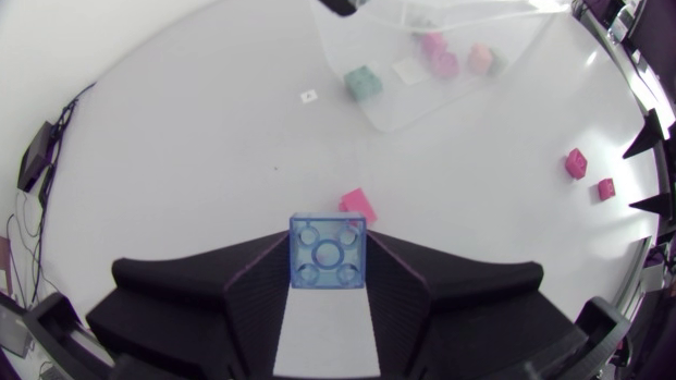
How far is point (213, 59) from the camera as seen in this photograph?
31.5cm

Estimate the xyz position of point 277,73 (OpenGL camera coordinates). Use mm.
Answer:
(-81, 154, -295)

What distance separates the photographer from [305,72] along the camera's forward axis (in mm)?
293

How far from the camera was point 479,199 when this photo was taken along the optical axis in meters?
0.235

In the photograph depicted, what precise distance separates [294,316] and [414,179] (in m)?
0.180

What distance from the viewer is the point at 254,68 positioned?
0.301m

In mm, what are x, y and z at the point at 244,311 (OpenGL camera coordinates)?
(-21, -29, -50)

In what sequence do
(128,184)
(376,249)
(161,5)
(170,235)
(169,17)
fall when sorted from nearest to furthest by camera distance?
(376,249), (170,235), (128,184), (161,5), (169,17)

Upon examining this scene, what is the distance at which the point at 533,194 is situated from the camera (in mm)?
232

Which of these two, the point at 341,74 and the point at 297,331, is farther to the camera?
the point at 341,74

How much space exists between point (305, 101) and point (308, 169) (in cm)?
8.7

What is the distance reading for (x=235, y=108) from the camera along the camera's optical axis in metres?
0.281

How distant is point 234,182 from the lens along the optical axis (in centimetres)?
25.3

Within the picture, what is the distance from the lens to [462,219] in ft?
0.756

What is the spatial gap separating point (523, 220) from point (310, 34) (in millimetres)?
383

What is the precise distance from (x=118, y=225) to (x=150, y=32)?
439 mm

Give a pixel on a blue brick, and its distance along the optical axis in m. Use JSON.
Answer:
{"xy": [328, 252], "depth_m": 0.099}
